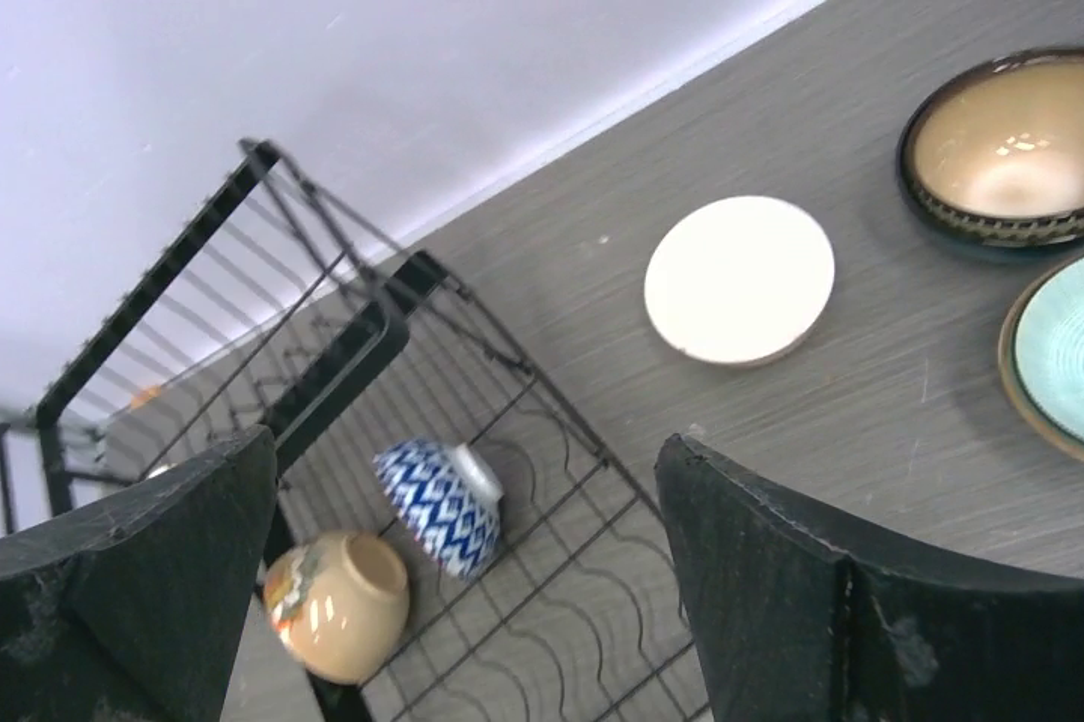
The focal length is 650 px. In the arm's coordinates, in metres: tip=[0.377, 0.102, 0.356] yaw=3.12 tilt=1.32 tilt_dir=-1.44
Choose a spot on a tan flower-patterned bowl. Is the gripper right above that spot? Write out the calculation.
Tan flower-patterned bowl: pixel (337, 597)
Spot straight below the gripper: (751, 574)
Gap right in the picture ≈ -0.258 m
Gap up in the picture ≈ -0.011 m
Picture right, in the arm's axes = (cos(yaw), sin(yaw)) = (cos(3.12), sin(3.12)) = (-1.000, 0.022)
Picture up, in the arm's axes = (-sin(yaw), cos(yaw)) = (-0.022, -1.000)
Move = gap right × picture right + gap up × picture up = -0.258 × (-1.000, 0.022) + (-0.011) × (-0.022, -1.000) = (0.258, 0.005) m
New position = tip + move = (0.377, 0.102) + (0.258, 0.005) = (0.635, 0.107) m
Length of the move = √(0.258² + 0.005²) = 0.258 m
Lined up (within 0.02 m)? 0.258 ≥ 0.02, so no
